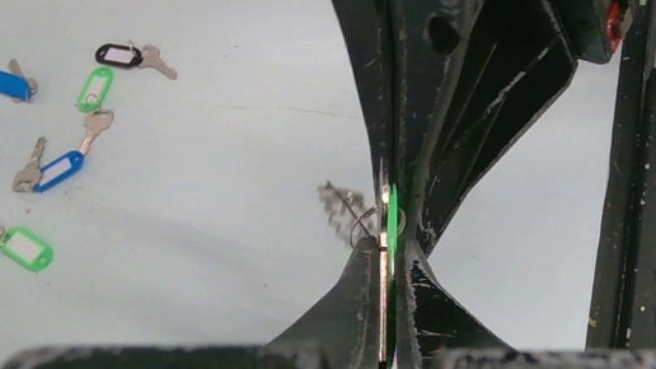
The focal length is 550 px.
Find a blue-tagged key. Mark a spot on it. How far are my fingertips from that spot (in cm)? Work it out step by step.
Where the fingertips would meet: at (392, 251), depth ≈ 14.9 cm
Blue-tagged key: at (66, 164), depth ≈ 46.4 cm
Forward = object depth − fingertip depth = 46.4 − 14.9 = 31.5 cm
Right of the fingertips ≈ -28.1 cm
Down from the fingertips ≈ -3.3 cm
Straight-line distance = √(forward² + right² + down²) = √(31.5² + (-28.1)² + (-3.3)²) = 42.3 cm
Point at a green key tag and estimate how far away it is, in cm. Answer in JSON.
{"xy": [24, 247], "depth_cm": 43.4}
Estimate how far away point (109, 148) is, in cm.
47.3
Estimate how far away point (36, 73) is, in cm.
51.2
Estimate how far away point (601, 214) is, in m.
0.42
